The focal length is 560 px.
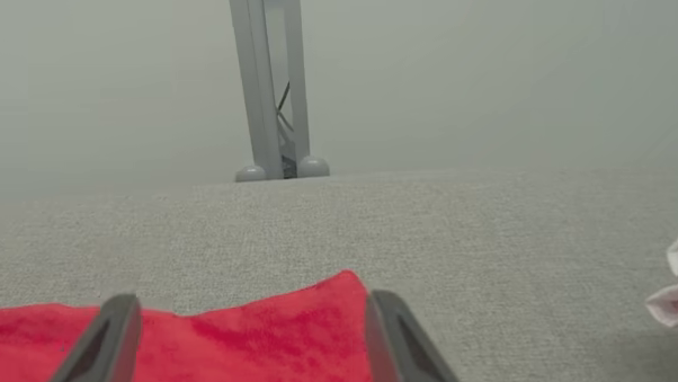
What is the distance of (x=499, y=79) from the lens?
2.216ft

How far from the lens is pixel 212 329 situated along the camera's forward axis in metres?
0.236

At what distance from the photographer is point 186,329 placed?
0.784 feet

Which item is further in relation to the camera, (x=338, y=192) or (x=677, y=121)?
(x=677, y=121)

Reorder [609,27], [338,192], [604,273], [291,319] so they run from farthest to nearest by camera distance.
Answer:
[609,27] → [338,192] → [604,273] → [291,319]

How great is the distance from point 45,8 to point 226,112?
8.95 inches

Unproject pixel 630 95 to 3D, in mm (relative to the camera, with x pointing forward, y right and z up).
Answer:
(690, 314, 102)

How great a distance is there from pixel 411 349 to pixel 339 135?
0.616 metres

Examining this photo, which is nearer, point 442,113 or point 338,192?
point 338,192

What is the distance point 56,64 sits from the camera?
0.619 meters

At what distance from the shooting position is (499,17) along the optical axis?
64.4cm

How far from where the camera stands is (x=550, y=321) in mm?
249

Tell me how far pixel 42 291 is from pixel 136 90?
41.5 centimetres

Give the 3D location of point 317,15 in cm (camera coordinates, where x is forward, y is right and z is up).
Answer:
(63.3, -2.9, 18.8)

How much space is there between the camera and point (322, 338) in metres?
0.228

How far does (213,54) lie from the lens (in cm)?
63.3

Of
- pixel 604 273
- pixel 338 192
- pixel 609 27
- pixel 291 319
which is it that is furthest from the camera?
pixel 609 27

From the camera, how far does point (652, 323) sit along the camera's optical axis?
24.9 cm

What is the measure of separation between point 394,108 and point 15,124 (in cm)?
45.9

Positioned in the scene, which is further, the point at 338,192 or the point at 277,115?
the point at 277,115

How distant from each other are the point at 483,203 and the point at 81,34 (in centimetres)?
48.7

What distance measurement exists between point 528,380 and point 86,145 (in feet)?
1.986

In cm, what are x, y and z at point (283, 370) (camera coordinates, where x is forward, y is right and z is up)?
(21.7, -2.3, -7.1)
